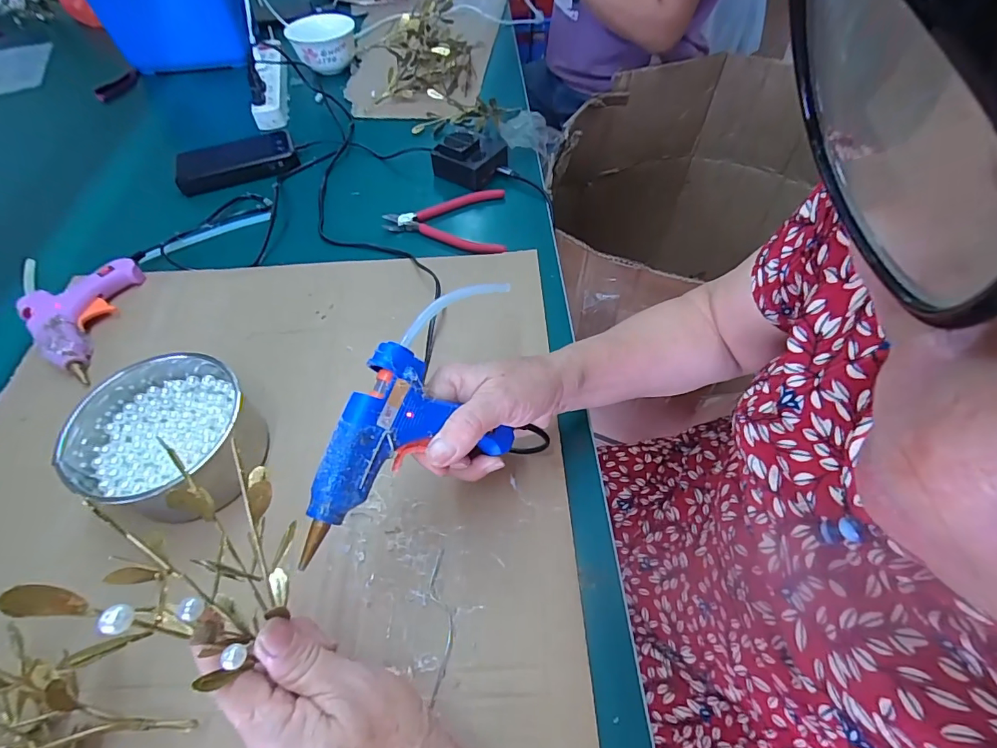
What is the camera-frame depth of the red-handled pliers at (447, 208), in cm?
53.6
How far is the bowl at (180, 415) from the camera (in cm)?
36.2
